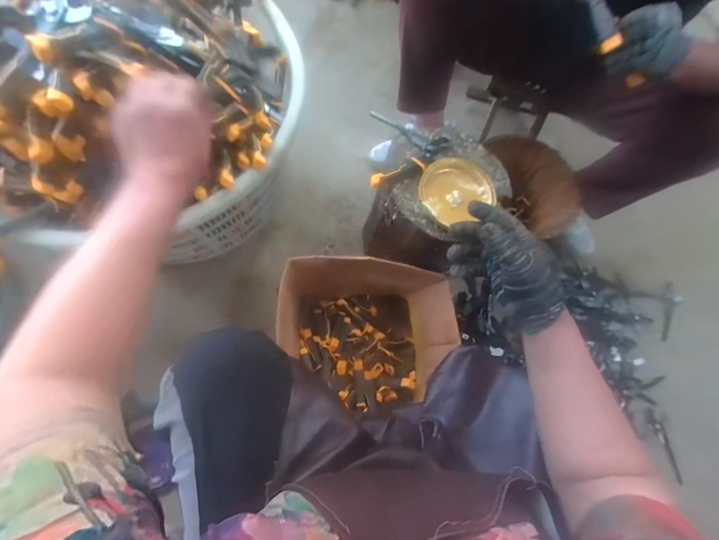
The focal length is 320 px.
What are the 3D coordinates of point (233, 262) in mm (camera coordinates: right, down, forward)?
(-300, -17, 762)

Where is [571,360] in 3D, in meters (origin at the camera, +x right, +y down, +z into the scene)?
(0.228, 0.097, 0.345)

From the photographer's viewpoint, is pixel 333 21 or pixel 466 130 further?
pixel 333 21

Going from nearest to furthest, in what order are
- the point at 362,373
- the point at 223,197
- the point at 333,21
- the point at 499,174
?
the point at 223,197
the point at 499,174
the point at 362,373
the point at 333,21

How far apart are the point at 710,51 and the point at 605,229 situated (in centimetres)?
55.5

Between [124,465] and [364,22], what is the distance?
142.9 centimetres

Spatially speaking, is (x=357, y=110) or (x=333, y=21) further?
(x=333, y=21)

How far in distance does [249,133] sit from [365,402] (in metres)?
0.542

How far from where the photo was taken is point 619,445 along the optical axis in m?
0.335

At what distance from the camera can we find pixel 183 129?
31.9cm

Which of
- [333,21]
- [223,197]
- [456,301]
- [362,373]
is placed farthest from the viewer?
[333,21]

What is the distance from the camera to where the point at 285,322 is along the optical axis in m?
0.602

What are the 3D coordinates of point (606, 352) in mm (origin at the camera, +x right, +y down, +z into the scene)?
(591, 198, 769)

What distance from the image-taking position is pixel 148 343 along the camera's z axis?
0.684 metres

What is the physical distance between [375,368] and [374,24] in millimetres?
1205

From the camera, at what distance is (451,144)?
0.584 m

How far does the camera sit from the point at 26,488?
0.545ft

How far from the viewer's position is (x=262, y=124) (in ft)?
1.807

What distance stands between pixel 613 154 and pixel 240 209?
89.0cm

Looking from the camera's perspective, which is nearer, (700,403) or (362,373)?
(362,373)

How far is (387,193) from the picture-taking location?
57.3 cm

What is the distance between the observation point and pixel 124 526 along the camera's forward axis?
0.541 ft

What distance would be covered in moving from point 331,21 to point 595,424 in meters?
1.441
